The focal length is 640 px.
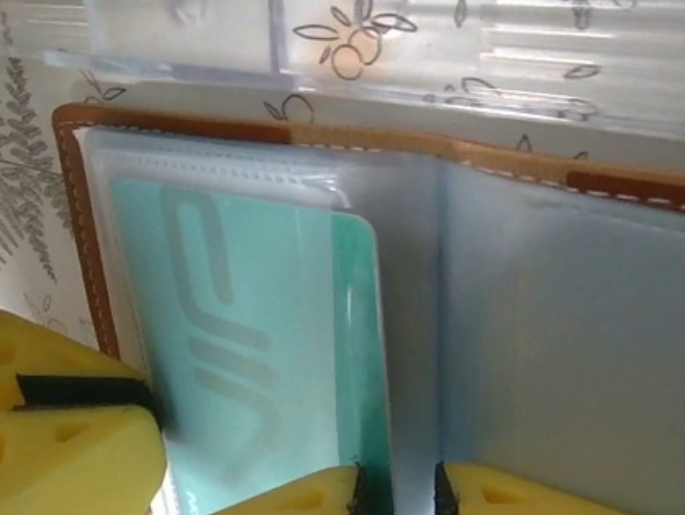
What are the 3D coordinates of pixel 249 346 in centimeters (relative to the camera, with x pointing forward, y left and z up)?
(10.5, 1.5, -1.4)

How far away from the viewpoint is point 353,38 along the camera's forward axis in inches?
3.41

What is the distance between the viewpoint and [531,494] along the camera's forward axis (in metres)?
0.08

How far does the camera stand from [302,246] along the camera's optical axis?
0.297ft

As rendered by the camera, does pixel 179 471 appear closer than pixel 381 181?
No

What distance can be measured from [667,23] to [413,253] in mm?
42

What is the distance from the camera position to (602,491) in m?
0.08

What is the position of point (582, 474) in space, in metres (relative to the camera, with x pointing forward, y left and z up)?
(0.083, -0.032, -0.029)

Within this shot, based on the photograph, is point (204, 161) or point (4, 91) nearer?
point (204, 161)

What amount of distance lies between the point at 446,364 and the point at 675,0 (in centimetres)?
5.5

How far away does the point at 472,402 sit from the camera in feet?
0.30

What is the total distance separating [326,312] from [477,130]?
33mm

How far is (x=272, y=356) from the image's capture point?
10.2 cm

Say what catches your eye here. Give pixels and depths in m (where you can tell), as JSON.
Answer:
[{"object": "teal credit card", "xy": [261, 350], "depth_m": 0.103}, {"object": "clear plastic compartment tray", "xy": [521, 4]}]

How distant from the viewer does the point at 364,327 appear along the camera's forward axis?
88 millimetres

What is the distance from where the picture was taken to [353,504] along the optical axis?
0.08 metres

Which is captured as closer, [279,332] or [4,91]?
[279,332]

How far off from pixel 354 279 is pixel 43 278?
4.25 inches
